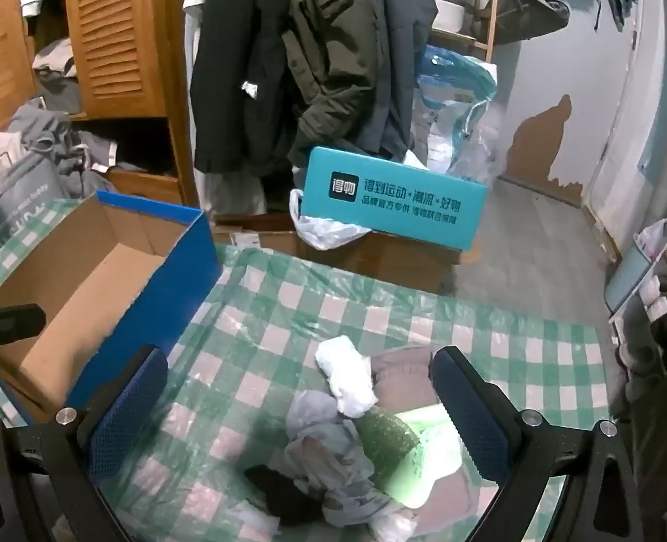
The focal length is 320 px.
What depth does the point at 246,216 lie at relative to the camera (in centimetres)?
88.6

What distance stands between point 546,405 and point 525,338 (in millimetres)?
102

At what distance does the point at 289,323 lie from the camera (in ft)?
1.274

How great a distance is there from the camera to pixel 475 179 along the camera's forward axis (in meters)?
0.571

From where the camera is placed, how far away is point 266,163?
2.116ft

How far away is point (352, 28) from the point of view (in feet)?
1.361

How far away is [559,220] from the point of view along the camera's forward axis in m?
1.318

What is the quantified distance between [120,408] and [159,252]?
1.400ft

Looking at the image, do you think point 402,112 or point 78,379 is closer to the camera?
point 78,379

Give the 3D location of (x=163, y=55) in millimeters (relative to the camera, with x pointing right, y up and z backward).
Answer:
(-411, 539, -577)

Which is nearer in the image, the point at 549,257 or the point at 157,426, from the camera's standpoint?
the point at 157,426

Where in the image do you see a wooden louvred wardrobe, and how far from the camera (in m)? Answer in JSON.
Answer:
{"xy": [107, 18], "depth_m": 0.474}

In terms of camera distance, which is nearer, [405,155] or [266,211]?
[405,155]

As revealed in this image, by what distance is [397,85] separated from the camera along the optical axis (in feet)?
1.576

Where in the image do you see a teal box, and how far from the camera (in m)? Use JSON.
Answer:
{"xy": [391, 199], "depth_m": 0.570}

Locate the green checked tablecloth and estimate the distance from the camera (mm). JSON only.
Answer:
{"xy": [272, 318], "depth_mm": 387}

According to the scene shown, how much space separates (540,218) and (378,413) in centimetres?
146.1

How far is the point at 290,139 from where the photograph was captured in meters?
0.649

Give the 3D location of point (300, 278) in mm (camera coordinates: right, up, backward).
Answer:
(-44, -10, -428)

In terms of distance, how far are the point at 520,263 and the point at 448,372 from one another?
118.3cm
